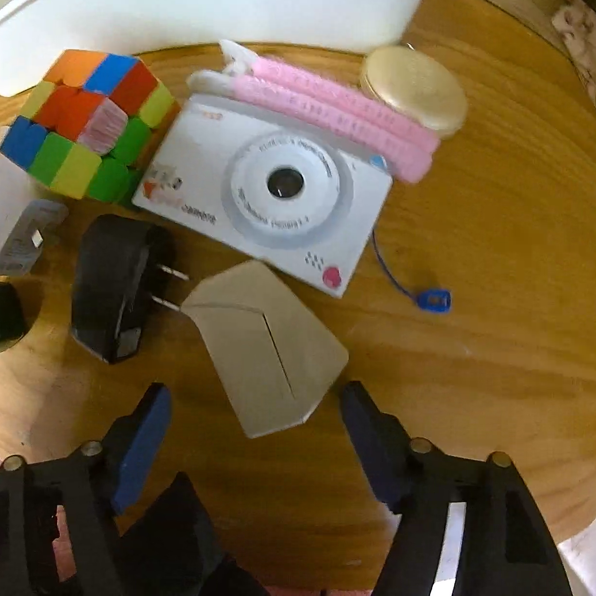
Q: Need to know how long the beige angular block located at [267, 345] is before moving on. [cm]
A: approx. 5.9 centimeters
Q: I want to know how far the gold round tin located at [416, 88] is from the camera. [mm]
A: approx. 90 millimeters
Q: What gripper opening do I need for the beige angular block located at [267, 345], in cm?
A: approx. 3.9 centimeters
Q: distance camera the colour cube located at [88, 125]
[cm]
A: approx. 7.2 centimeters
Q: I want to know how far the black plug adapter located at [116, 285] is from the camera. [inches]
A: approx. 4.1 inches
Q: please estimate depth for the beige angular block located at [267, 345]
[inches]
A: approx. 3.9 inches
